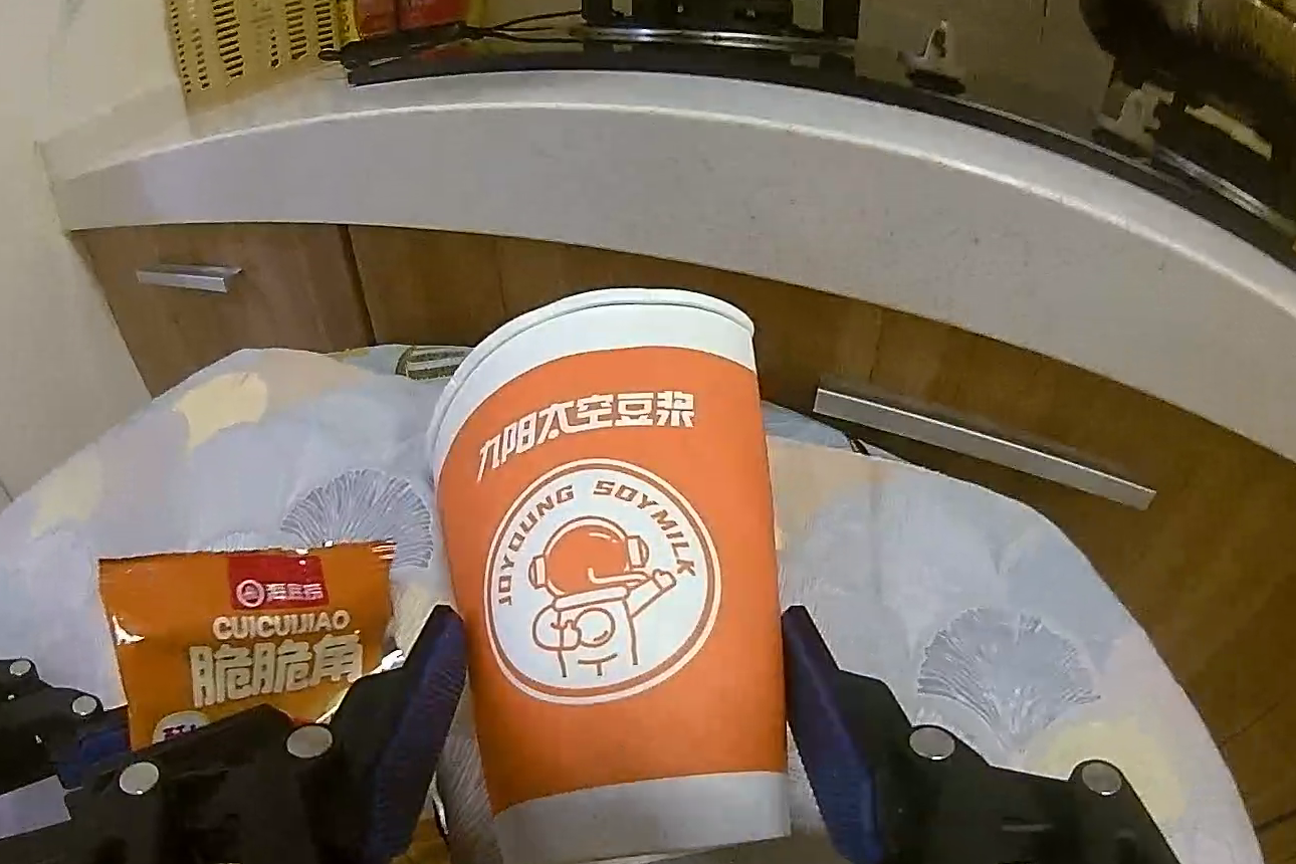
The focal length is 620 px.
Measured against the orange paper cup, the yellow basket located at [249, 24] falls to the left in the image.
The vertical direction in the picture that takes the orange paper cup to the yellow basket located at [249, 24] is up.
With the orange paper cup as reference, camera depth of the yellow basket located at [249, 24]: farther.
